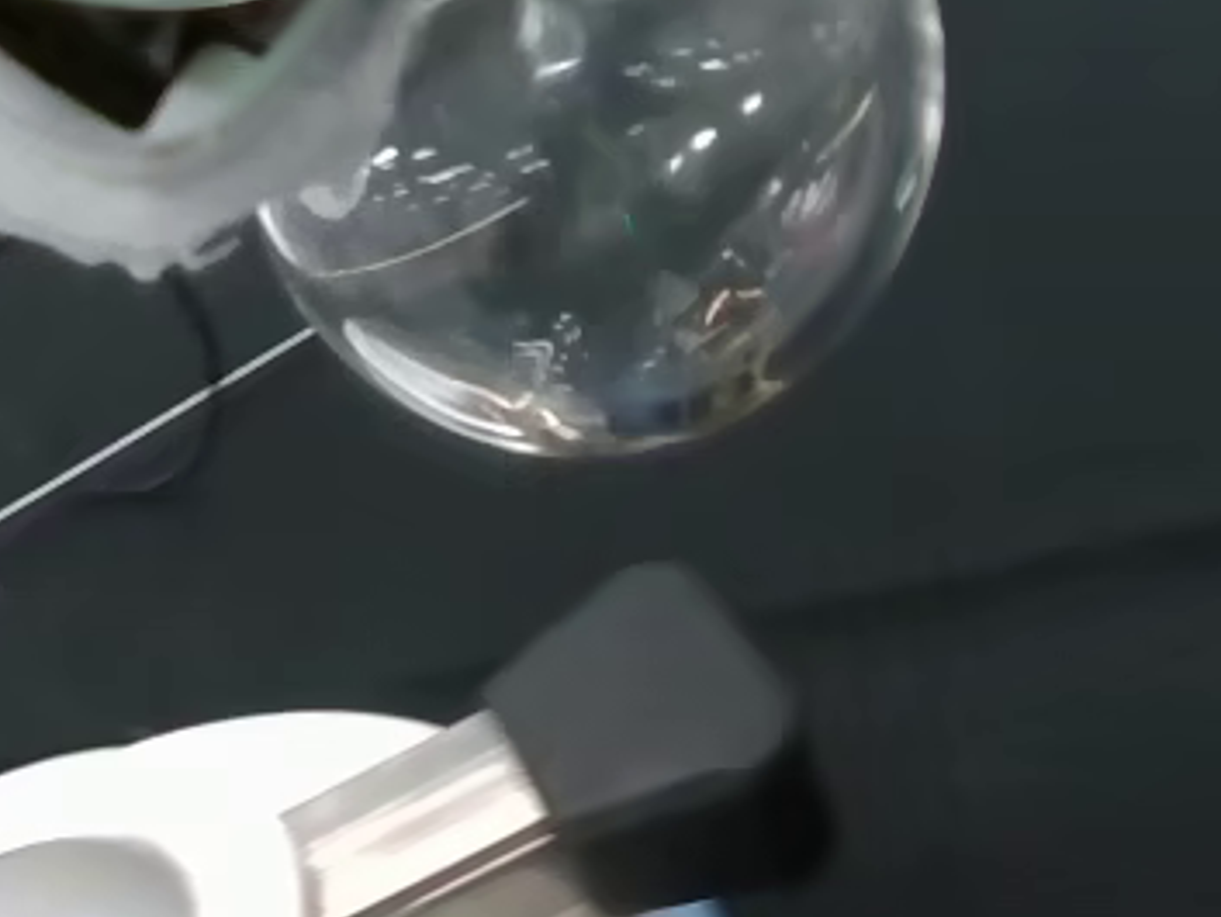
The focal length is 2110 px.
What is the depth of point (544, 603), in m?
0.449
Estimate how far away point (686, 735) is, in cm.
22.9
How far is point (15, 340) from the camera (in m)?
0.641
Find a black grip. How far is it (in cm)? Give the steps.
Position in the image: (652, 721)
Edge pixels: (551, 809), (783, 687)
Size in the image = sqrt((783 - 551)^2 + (809 - 687)^2) = 262 px
Real size ≈ 2.8 cm
Depth = focal length * real size / size in the image = 2110 * 2.8 / 262 = 22.5 cm
